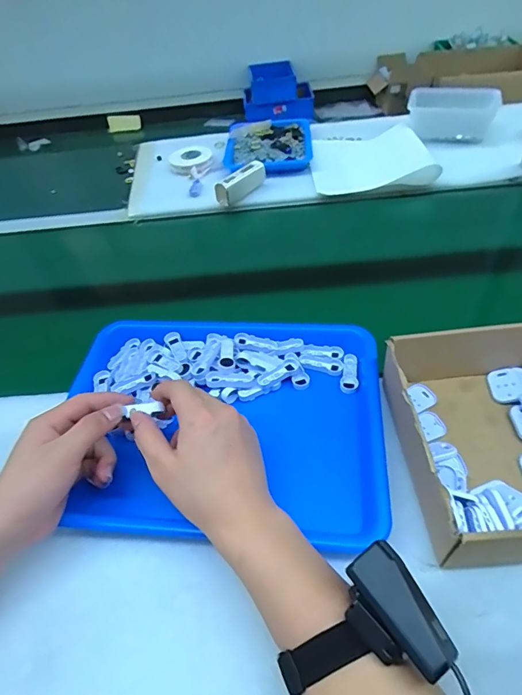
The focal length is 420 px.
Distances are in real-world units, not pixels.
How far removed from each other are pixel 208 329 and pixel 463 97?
73.7cm

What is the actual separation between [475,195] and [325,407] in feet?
1.822

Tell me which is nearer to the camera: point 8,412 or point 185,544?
point 185,544

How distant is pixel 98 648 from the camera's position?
32.5cm

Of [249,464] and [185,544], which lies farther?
[185,544]

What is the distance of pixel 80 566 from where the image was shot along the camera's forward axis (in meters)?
0.366

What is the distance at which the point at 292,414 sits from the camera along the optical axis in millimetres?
466

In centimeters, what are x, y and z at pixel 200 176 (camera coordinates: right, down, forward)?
(-12.0, -34.1, 83.6)

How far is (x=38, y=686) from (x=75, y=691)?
29 mm

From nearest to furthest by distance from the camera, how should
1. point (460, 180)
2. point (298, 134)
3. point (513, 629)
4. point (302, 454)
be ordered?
point (513, 629) → point (302, 454) → point (460, 180) → point (298, 134)

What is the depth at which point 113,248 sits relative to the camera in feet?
2.764

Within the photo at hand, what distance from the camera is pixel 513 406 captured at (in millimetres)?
424

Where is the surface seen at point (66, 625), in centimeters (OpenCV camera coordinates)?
(-15.6, 22.3, 33.7)

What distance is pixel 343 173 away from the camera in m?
0.786

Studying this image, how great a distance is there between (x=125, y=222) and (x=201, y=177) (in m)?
0.179

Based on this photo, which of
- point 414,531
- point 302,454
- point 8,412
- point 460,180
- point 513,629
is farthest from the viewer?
point 460,180

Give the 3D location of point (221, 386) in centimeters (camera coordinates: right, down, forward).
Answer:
(-4.3, 4.2, 45.5)

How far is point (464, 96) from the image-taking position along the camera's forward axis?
83.3cm

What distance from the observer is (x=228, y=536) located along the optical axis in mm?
294

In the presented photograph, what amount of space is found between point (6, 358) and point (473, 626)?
0.755 metres

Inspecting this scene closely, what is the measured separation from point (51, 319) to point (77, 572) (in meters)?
0.421

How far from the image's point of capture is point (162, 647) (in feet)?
1.050

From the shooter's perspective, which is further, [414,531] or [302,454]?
[302,454]
